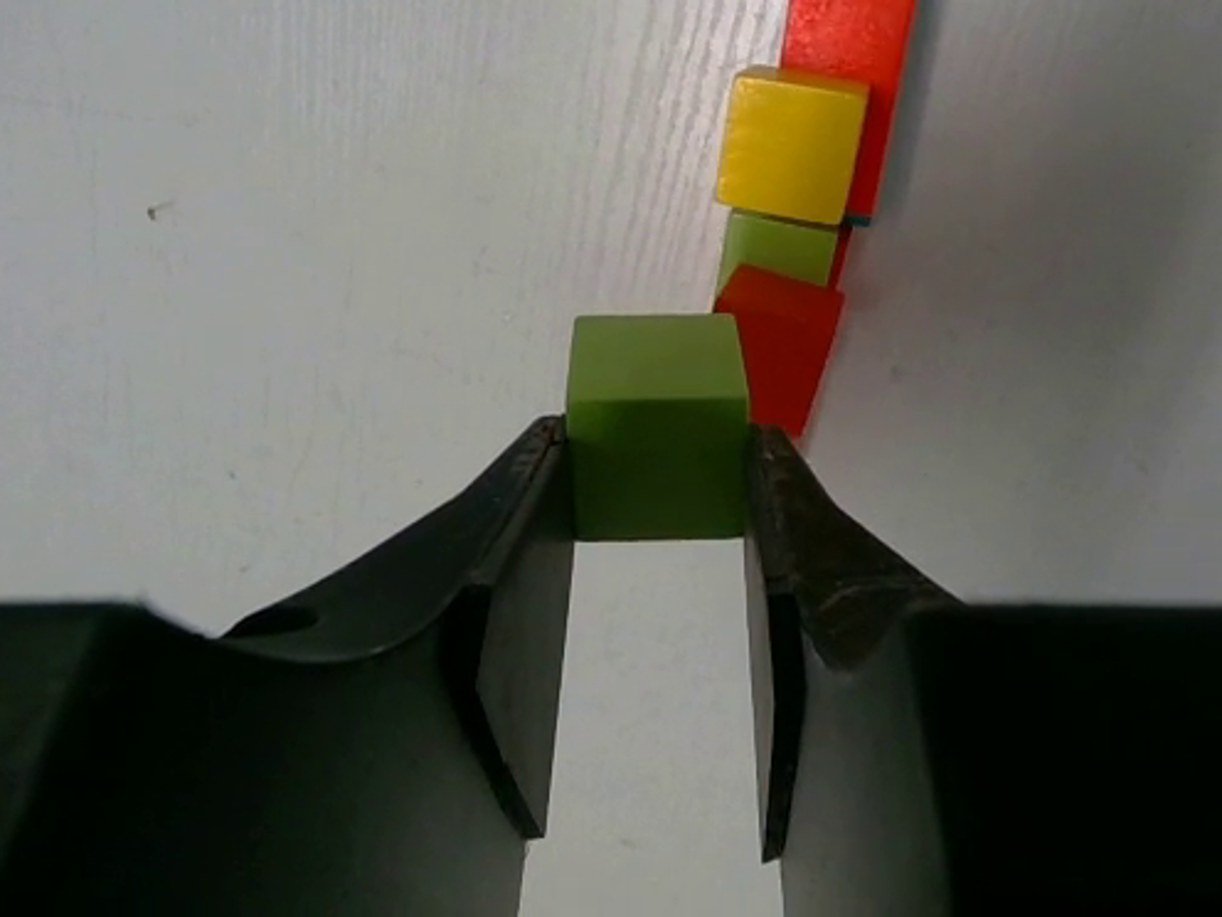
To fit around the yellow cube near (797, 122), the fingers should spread 2.4 cm.
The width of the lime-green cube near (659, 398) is 2.5 cm.
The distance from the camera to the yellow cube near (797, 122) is 17.7 cm.
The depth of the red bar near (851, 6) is 19.1 cm.
